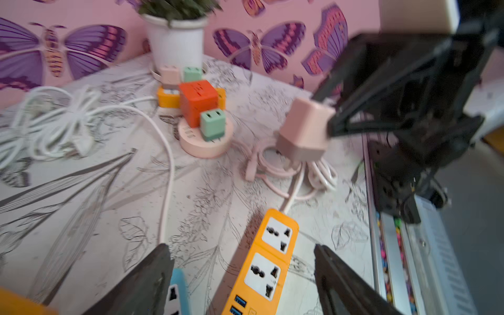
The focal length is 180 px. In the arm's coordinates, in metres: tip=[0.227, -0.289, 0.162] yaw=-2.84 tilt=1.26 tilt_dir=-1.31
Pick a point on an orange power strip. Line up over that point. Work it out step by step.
Orange power strip: pixel (268, 261)
Where the gripper would land: (229, 295)
Gap right in the image ~ 0.044 m
Gap up in the image ~ 0.030 m
Image right, in the arm's axes = (cos(yaw), sin(yaw)) = (cos(-2.84), sin(-2.84)) = (-0.955, -0.297)
Image up, in the arm's axes = (-sin(yaw), cos(yaw)) = (0.297, -0.955)
Move = gap right * image right + gap up * image up = 0.044 * (-0.955, -0.297) + 0.030 * (0.297, -0.955) = (-0.033, -0.042) m
Target = tip + move = (0.227, -0.289) + (-0.033, -0.042) = (0.194, -0.331) m
Length of the move = sqrt((-0.033)**2 + (-0.042)**2) = 0.053 m
Lined up before moving (within 0.02 m)? 0.053 >= 0.02, so no
